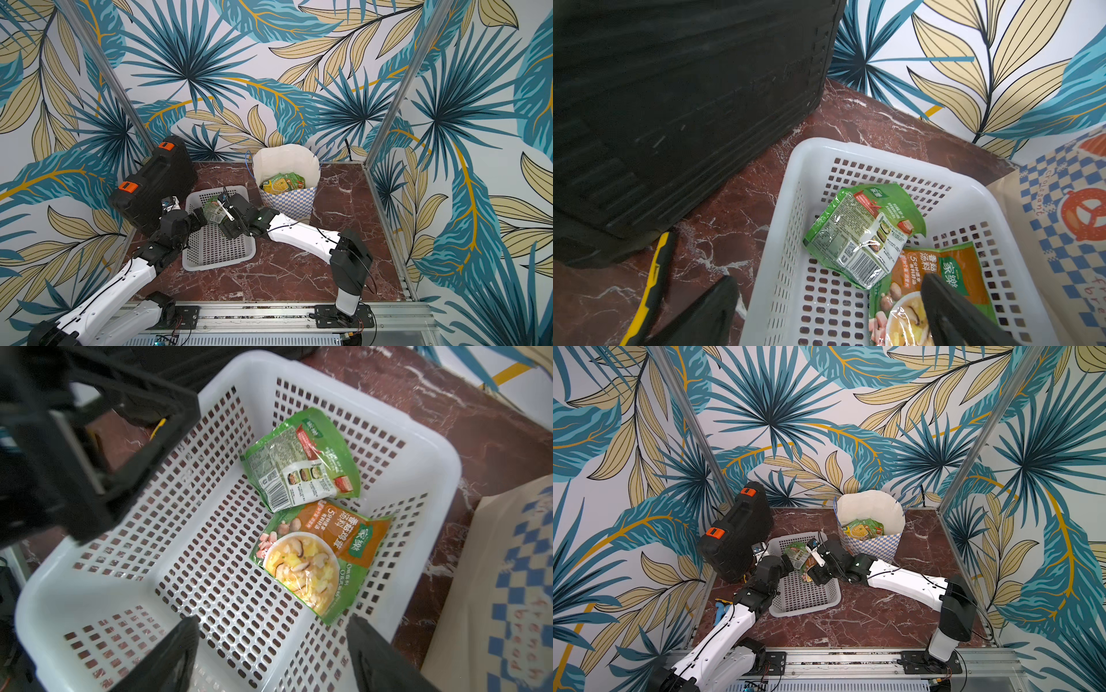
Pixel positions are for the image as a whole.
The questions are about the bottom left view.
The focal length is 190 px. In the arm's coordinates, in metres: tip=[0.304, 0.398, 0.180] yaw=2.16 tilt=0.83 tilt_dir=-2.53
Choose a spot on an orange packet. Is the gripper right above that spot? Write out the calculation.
Orange packet: at (317, 553)
Where the gripper would land: (276, 608)
Offset right in the image ≈ 0.050 m
Offset up in the image ≈ 0.059 m
Image right, in the arm's axes = (cos(yaw), sin(yaw)) = (cos(2.16), sin(2.16)) = (-0.556, 0.831)
Image up, in the arm's axes = (-sin(yaw), cos(yaw)) = (-0.831, -0.556)
Move = offset right × image right + offset up × image up = 0.050 × (-0.556, 0.831) + 0.059 × (-0.831, -0.556) = (-0.077, 0.009) m
Goal = tip + move = (0.304, 0.398) + (-0.077, 0.009) = (0.227, 0.407) m
Length of the move = √((-0.077)² + 0.009²) = 0.078 m
Lined up (within 0.02 m)? 0.078 ≥ 0.02, so no
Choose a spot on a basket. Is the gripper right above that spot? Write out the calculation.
Basket: at (89, 601)
Where the gripper would land: (276, 608)
Offset right in the image ≈ -0.189 m
Offset up in the image ≈ 0.007 m
Image right, in the arm's axes = (cos(yaw), sin(yaw)) = (cos(2.16), sin(2.16)) = (-0.556, 0.831)
Image up, in the arm's axes = (-sin(yaw), cos(yaw)) = (-0.831, -0.556)
Move = offset right × image right + offset up × image up = -0.189 × (-0.556, 0.831) + 0.007 × (-0.831, -0.556) = (0.099, -0.161) m
Goal = tip + move = (0.304, 0.398) + (0.099, -0.161) = (0.403, 0.237) m
Length of the move = √(0.099² + (-0.161)²) = 0.189 m
Lined up (within 0.02 m)? 0.189 ≥ 0.02, so no
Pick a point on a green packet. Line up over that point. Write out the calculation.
Green packet: at (299, 462)
Where the gripper would land: (276, 608)
Offset right in the image ≈ 0.032 m
Offset up in the image ≈ 0.166 m
Image right, in the arm's axes = (cos(yaw), sin(yaw)) = (cos(2.16), sin(2.16)) = (-0.556, 0.831)
Image up, in the arm's axes = (-sin(yaw), cos(yaw)) = (-0.831, -0.556)
Move = offset right × image right + offset up × image up = 0.032 × (-0.556, 0.831) + 0.166 × (-0.831, -0.556) = (-0.156, -0.066) m
Goal = tip + move = (0.304, 0.398) + (-0.156, -0.066) = (0.148, 0.332) m
Length of the move = √((-0.156)² + (-0.066)²) = 0.169 m
Lined up before the move (within 0.02 m)? 0.169 ≥ 0.02, so no
